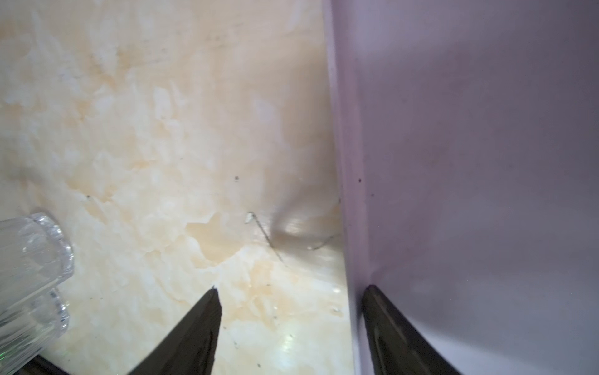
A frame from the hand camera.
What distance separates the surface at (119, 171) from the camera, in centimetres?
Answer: 14.5 centimetres
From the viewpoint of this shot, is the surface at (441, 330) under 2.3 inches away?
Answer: no
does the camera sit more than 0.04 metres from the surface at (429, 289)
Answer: yes
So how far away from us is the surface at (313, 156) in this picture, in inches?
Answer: 3.7 inches
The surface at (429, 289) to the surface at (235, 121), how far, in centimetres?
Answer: 11.1 centimetres
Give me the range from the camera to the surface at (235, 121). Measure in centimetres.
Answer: 10.4 centimetres
